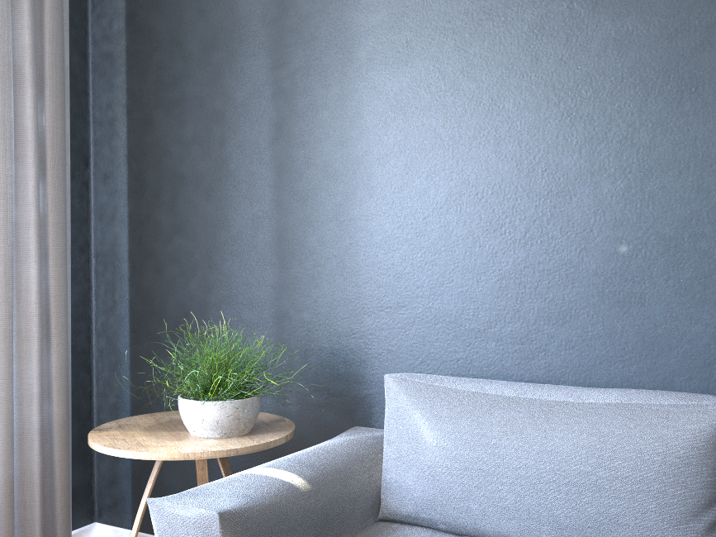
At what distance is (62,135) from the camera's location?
248 cm

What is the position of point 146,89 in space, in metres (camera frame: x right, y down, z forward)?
(-0.78, -0.66, 2.72)

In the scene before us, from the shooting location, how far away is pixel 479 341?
2.13 m

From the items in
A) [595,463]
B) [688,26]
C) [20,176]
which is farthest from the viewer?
[20,176]

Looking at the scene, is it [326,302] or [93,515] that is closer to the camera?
[326,302]

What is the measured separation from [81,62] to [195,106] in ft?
1.87

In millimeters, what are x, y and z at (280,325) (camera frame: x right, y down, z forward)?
(-261, 190, 2452)

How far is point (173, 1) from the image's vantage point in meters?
2.67

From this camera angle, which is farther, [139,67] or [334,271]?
[139,67]

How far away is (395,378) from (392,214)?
57cm

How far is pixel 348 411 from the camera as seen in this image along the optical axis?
233 centimetres

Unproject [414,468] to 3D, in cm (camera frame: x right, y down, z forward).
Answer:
(14, 50, 181)

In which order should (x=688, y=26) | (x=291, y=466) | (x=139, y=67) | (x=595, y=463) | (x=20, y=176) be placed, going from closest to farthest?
(x=595, y=463) < (x=291, y=466) < (x=688, y=26) < (x=20, y=176) < (x=139, y=67)

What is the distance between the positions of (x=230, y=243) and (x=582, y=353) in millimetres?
1231

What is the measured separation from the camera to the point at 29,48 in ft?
7.72

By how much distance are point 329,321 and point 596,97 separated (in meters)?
1.04

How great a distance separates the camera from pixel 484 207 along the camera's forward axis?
213cm

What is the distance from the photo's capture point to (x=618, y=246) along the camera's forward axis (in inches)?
77.0

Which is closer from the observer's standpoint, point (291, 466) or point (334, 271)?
point (291, 466)

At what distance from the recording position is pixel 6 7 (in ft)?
7.50

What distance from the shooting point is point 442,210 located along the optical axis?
7.17ft

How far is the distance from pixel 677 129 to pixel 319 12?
1.16m

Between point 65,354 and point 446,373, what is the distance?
4.26 feet
